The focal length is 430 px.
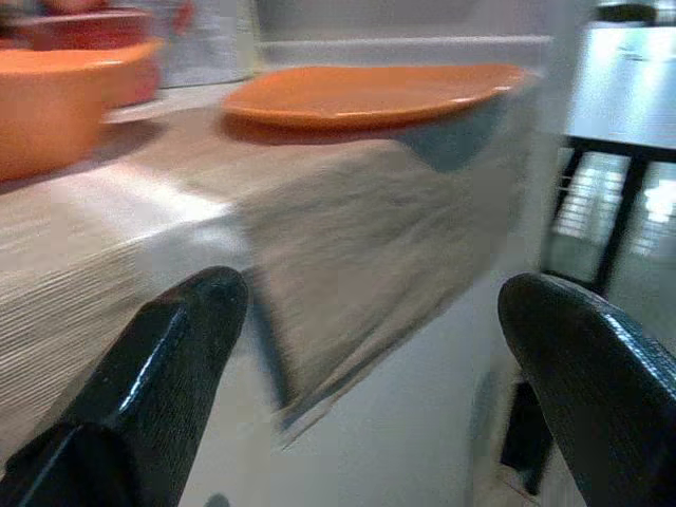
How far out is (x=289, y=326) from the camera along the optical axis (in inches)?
8.87

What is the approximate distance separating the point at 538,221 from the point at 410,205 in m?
0.297

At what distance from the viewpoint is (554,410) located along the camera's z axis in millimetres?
81

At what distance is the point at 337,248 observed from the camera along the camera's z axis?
0.234 m

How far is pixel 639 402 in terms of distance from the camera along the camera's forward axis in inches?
2.40

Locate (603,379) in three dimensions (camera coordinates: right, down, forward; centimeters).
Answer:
(4.1, 2.0, 6.8)

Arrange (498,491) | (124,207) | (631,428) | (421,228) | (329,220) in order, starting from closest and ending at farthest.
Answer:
(631,428)
(124,207)
(329,220)
(421,228)
(498,491)

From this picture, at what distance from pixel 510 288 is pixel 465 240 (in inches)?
10.97

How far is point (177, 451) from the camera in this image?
7.0cm

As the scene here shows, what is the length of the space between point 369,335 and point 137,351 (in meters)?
0.235

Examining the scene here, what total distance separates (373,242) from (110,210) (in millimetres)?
141

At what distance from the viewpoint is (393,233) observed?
0.273 metres

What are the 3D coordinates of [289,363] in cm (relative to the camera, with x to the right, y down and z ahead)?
(-3.2, 6.4, 24.4)

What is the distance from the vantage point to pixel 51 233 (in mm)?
165

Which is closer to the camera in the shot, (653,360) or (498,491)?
(653,360)

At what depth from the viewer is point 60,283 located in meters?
0.137

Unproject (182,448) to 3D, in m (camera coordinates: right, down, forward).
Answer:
(-0.028, 0.033, 0.072)

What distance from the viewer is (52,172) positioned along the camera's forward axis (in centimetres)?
23.8

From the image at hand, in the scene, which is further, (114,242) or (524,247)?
(524,247)

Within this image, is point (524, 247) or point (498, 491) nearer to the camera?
point (524, 247)

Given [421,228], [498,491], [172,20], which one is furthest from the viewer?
[498,491]

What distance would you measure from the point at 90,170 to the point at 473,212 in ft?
0.910

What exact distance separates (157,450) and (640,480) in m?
0.070
